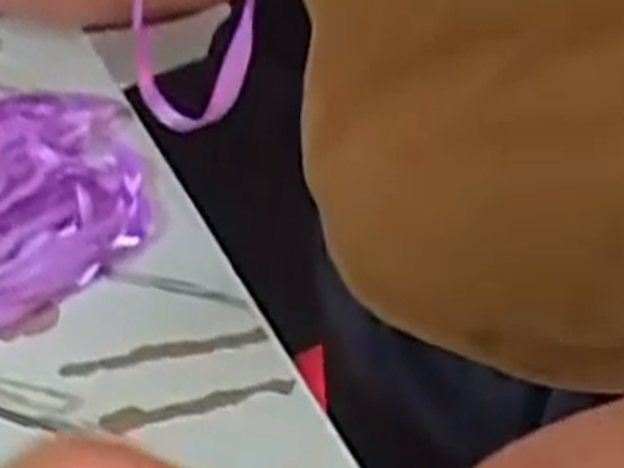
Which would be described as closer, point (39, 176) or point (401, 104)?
point (401, 104)

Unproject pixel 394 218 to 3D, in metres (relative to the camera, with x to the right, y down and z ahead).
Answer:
(0.035, -0.007, 0.525)

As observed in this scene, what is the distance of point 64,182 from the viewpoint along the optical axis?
714mm

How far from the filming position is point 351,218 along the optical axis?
21.56 inches

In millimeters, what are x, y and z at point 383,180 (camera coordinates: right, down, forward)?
(31, -23, 526)

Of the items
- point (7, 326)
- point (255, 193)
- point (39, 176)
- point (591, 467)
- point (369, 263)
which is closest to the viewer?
point (591, 467)

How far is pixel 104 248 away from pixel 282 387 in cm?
16.1

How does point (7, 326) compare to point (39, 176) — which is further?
point (39, 176)

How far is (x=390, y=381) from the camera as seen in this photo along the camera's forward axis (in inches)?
24.95

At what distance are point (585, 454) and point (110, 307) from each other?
1.082ft

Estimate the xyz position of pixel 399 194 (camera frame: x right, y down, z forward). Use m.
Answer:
(0.037, -0.017, 0.522)

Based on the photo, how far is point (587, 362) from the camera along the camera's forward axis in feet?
1.61

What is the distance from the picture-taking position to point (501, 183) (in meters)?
0.50

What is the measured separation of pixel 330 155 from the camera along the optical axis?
55.2 centimetres

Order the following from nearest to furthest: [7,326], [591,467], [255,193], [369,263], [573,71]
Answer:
[591,467] → [573,71] → [369,263] → [7,326] → [255,193]

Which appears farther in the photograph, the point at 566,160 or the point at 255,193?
the point at 255,193

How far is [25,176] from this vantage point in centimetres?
74.8

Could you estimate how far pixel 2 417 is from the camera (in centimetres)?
54.5

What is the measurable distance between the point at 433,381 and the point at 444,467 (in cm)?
7.2

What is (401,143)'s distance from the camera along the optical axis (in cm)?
51.0

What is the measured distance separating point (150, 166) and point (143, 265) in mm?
133

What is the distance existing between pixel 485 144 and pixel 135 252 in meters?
0.26

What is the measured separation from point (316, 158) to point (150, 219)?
16.3 centimetres
